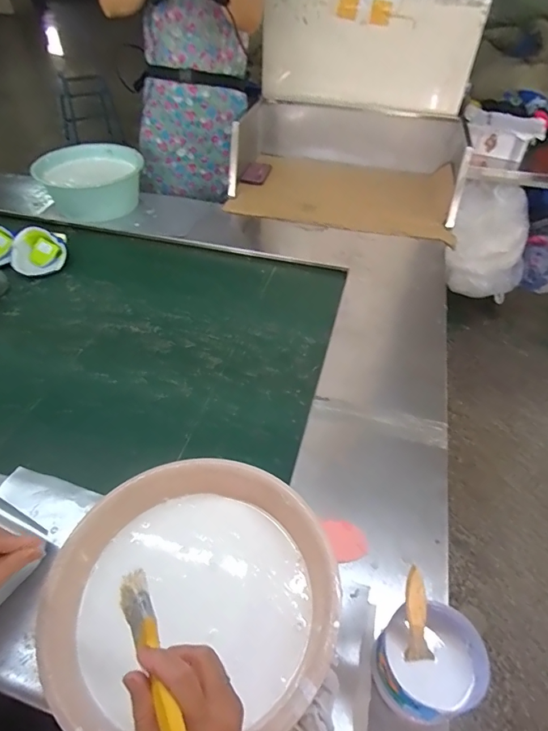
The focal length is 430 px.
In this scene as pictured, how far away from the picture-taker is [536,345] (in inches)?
87.46

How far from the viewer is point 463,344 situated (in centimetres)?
210.4

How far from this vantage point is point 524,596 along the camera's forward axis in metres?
1.279

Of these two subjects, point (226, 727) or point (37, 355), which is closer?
point (226, 727)

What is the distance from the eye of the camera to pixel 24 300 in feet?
3.586

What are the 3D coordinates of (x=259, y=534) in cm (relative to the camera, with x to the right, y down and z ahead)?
(-2.0, 23.0, 58.1)

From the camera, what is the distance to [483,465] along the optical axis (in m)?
1.604

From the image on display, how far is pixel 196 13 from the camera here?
125.1 centimetres

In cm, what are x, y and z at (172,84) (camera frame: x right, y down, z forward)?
(-31.6, -87.2, 137.6)

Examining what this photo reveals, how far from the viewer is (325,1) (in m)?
1.429

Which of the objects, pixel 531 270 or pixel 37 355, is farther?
pixel 531 270

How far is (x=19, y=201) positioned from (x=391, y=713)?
1627 mm

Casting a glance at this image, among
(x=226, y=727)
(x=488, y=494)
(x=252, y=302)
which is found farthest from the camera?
(x=488, y=494)

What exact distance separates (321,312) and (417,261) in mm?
373

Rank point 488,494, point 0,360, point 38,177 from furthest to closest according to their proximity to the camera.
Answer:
point 488,494
point 38,177
point 0,360

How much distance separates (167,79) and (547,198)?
1.594 metres

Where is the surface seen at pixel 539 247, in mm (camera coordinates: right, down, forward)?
(1093, -483, 1824)

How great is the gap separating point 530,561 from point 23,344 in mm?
1574

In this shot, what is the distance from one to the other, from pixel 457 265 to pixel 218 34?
47.86 inches

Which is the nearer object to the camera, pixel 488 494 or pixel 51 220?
pixel 51 220

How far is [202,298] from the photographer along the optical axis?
1.107 meters

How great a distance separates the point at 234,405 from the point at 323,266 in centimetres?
53.0

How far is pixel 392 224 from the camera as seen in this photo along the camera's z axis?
1484mm
